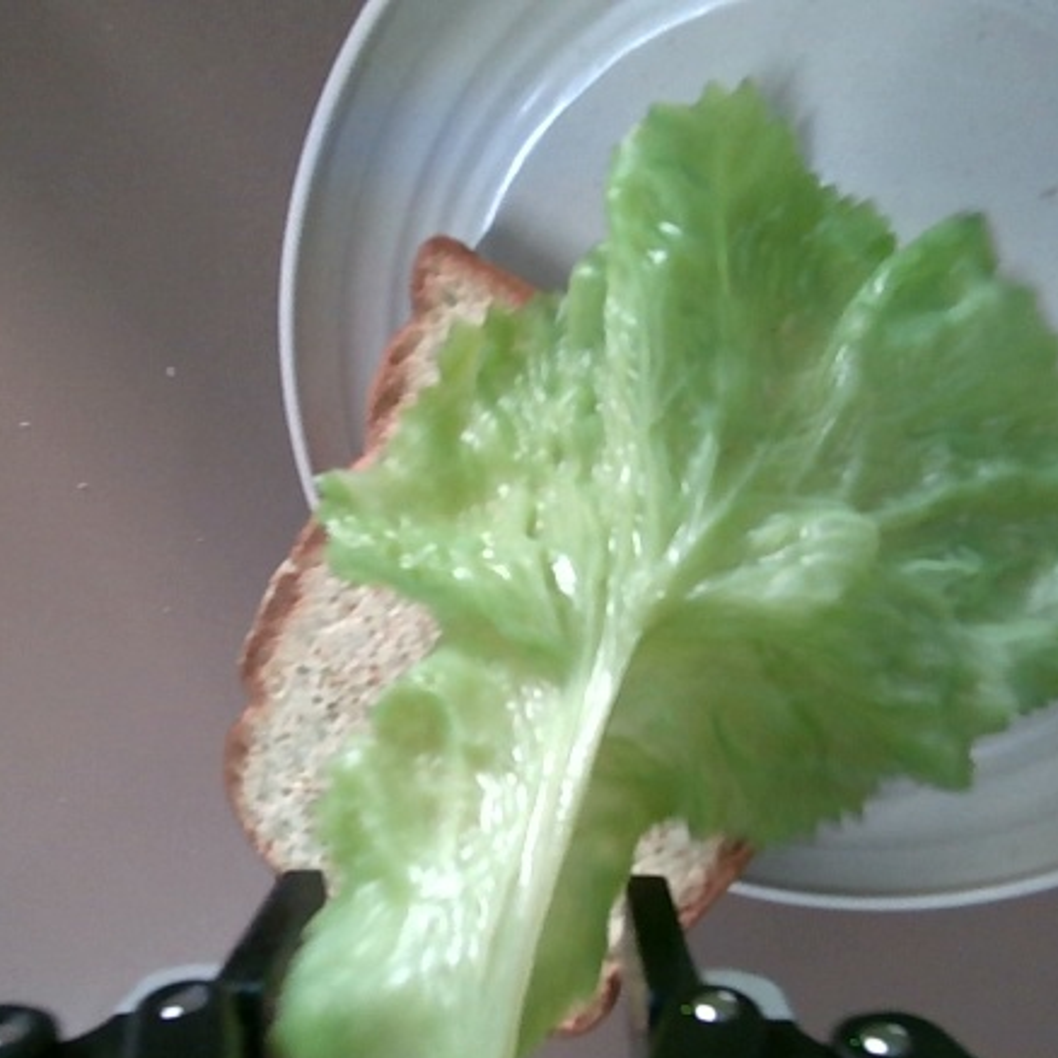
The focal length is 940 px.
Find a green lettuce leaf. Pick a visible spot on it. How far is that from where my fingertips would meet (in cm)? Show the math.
Where the fingertips would meet: at (478, 924), depth ≈ 16.4 cm
Green lettuce leaf: at (740, 513), depth ≈ 14.9 cm
Forward = object depth − fingertip depth = 14.9 − 16.4 = -1.5 cm
Right of the fingertips ≈ 4.3 cm
Down from the fingertips ≈ -7.1 cm
Distance = √(forward² + right² + down²) = √((-1.5)² + 4.3² + (-7.1)²) = 8.4 cm
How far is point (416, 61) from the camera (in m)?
0.173
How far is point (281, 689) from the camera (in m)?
0.195
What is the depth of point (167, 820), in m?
0.324
